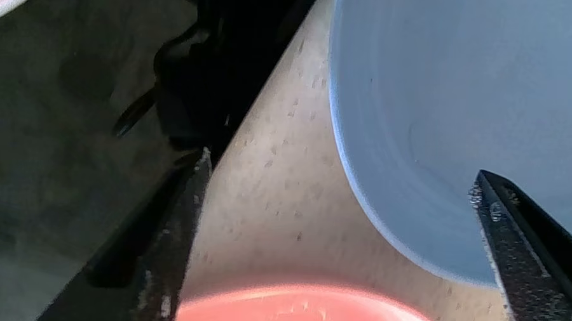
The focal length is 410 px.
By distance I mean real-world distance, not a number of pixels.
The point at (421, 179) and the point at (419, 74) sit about 4.2 cm from each other.
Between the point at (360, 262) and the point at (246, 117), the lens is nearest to the point at (246, 117).
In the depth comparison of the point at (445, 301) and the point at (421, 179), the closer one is the point at (421, 179).
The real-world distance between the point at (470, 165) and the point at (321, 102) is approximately 7.1 cm.
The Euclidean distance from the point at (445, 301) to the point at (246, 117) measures 14.7 cm.
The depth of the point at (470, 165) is 17.3 cm.
